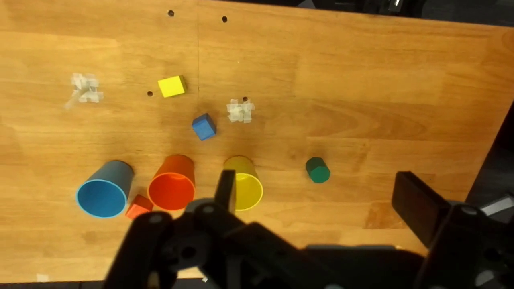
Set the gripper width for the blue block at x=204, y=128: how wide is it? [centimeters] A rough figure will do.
4 cm
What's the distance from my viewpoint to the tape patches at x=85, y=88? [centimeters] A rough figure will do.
48 cm
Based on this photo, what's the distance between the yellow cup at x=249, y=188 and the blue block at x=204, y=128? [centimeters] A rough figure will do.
14 cm
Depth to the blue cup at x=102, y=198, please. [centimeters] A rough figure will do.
52 cm
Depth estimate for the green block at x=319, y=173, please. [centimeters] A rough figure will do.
55 cm
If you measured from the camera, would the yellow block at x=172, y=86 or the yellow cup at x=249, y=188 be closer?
the yellow block
